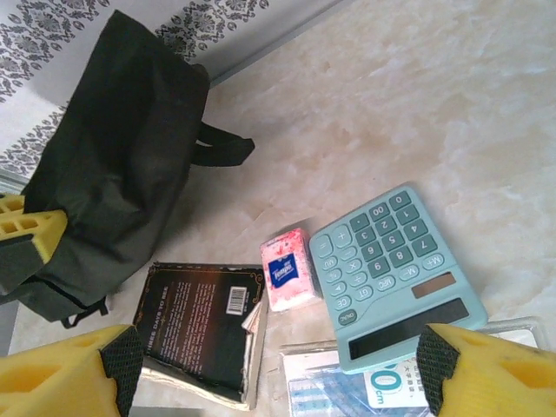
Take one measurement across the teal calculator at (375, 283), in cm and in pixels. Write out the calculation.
Actual span ≈ 11.8 cm
Edges: (326, 305), (451, 252)
Apparent span = sqrt((451 - 326)^2 + (305 - 252)^2) = 136 px
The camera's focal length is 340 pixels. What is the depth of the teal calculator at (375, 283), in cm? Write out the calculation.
Depth = focal length * actual span / apparent span = 340 * 11.8 / 136 = 29.5 cm
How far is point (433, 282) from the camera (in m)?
0.273
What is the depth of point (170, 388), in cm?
41.5
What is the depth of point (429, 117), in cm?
34.6
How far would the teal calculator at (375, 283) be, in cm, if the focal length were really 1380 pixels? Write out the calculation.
Depth = focal length * actual span / apparent span = 1380 * 11.8 / 136 = 119.7 cm
